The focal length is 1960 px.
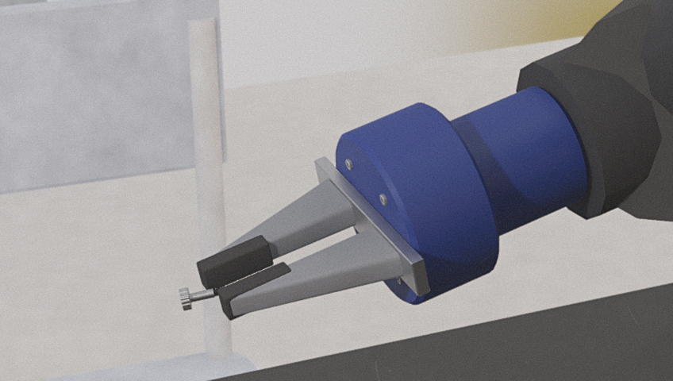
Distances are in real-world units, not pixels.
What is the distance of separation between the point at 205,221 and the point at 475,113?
1.153m

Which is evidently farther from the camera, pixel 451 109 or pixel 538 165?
pixel 451 109

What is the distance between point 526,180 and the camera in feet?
2.780

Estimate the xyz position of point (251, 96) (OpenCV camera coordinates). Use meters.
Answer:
(-0.214, -0.239, 4.965)

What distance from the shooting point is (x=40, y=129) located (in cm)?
192.0

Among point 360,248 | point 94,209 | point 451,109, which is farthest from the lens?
point 451,109

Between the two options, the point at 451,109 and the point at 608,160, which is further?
the point at 451,109

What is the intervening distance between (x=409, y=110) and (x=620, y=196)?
4.00 inches

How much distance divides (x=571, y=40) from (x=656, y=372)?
4.341m

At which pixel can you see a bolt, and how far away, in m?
(195, 297), 0.833 m

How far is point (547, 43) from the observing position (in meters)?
5.422

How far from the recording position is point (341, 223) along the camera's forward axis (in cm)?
86.1

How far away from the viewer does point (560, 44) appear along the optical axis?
17.738ft

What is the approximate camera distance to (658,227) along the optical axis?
3855mm

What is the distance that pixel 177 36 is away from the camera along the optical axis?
194.5 cm

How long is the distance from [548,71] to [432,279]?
0.108m

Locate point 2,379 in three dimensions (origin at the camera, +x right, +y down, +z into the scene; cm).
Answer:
(-54.9, 31.1, 321.9)

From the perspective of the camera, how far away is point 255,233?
856mm
